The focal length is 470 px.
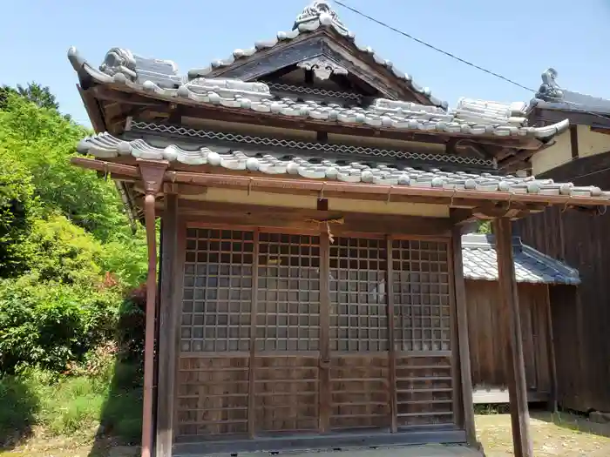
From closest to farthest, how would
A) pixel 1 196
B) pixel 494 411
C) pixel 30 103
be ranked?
1. pixel 494 411
2. pixel 1 196
3. pixel 30 103

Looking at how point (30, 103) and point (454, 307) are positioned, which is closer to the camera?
point (454, 307)

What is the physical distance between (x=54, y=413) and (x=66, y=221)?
10804 millimetres

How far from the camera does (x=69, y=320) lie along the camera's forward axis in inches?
440

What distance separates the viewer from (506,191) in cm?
567

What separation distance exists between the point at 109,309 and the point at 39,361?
6.14 feet

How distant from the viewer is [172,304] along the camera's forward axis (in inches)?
231

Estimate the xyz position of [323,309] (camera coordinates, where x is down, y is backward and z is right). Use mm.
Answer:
(1180, -6797, 273)

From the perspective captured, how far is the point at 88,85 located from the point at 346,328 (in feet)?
15.6

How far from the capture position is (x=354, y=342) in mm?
6938

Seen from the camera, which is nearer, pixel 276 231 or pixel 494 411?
pixel 276 231

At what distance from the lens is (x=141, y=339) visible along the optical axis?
12.1 metres

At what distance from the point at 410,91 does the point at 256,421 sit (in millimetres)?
5749

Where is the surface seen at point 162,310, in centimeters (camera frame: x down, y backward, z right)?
(103, -585, -179)

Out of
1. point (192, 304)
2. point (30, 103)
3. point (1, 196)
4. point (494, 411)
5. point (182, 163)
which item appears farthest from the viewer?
point (30, 103)

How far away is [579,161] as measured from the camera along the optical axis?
36.0 ft

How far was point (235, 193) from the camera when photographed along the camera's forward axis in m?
6.48

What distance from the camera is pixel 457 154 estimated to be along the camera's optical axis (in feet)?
24.8

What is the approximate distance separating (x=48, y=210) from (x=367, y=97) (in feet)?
51.2

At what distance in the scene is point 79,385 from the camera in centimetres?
1010

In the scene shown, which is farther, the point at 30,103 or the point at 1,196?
the point at 30,103

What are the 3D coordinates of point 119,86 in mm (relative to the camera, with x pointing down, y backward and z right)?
(-1705, -5602, -2223)

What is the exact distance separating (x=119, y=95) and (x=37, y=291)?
27.4 ft
